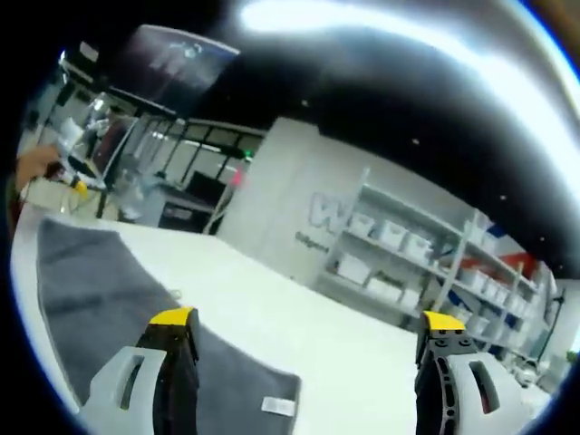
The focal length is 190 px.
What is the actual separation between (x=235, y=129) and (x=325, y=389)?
4515 millimetres

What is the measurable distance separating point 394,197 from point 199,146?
13.914 ft

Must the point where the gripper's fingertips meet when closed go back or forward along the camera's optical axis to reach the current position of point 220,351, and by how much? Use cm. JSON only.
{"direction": "forward", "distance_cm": 15.5}

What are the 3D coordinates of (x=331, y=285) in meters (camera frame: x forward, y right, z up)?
(2.511, 0.387, -0.823)

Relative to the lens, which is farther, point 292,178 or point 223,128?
point 223,128

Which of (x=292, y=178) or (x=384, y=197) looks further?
(x=292, y=178)

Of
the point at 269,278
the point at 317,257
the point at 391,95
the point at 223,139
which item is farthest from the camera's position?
the point at 223,139

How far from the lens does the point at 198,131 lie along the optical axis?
3889mm

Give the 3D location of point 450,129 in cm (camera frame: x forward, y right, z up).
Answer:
(153.4, 173.2, 112.9)

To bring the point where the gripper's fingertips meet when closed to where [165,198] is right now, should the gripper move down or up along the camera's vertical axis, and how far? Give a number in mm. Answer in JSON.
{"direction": "up", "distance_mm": 370}

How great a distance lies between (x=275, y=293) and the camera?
0.746 m

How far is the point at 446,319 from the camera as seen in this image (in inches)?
3.14

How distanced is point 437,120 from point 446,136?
262mm

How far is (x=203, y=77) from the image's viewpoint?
0.442 meters

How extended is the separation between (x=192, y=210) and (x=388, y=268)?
2.817 metres

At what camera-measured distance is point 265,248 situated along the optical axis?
109.18 inches

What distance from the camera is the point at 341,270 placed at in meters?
2.239

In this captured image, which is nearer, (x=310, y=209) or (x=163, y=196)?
(x=163, y=196)

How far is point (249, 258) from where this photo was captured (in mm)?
1058

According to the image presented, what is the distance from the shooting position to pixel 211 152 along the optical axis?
374.3 cm

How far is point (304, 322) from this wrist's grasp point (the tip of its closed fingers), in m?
0.533

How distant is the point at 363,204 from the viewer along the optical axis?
2.599 m

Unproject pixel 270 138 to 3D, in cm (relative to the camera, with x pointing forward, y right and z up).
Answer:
(281.4, -51.4, 139.2)

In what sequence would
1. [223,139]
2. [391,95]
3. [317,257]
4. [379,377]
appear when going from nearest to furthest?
[379,377], [391,95], [317,257], [223,139]

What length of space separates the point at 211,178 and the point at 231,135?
3.848ft

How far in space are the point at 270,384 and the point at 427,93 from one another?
7.933 ft

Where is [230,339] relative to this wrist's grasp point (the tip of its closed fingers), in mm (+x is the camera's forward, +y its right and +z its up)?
(210, -165, -188)
